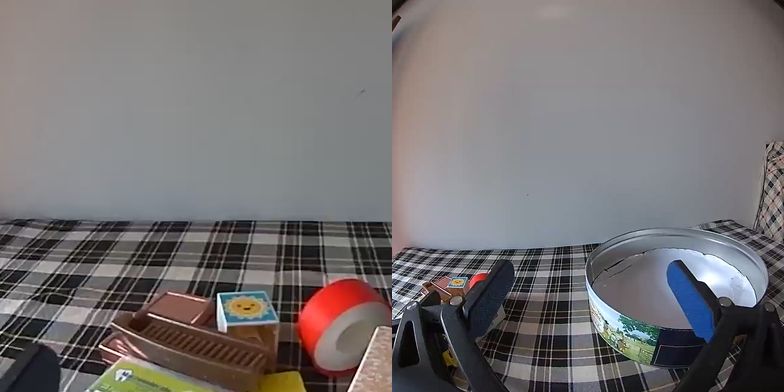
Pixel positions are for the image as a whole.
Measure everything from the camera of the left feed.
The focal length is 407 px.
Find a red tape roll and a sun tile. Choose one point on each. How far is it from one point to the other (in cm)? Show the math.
Red tape roll: pixel (343, 326), depth ≈ 20.5 cm
Sun tile: pixel (246, 309), depth ≈ 23.5 cm
Offset across the image ≈ 5.0 cm
Depth offset = 23.5 − 20.5 = 3.0 cm
Distance = √(offset across the image² + depth offset²) = √(5.0² + 3.0²) = 5.8 cm
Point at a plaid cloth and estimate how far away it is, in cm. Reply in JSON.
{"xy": [40, 269], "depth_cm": 36.2}
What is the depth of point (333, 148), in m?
0.394
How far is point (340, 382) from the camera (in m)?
0.217
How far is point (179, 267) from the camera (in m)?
0.353
